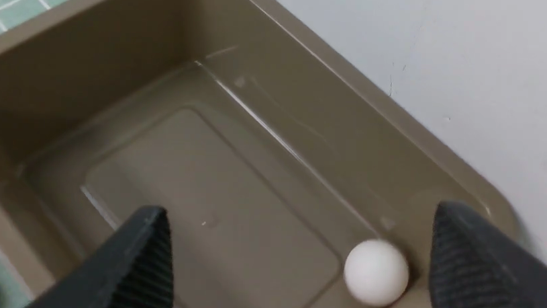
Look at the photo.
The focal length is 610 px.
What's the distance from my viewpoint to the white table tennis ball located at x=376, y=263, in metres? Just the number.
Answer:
0.38
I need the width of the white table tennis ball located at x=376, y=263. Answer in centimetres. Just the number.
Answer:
4
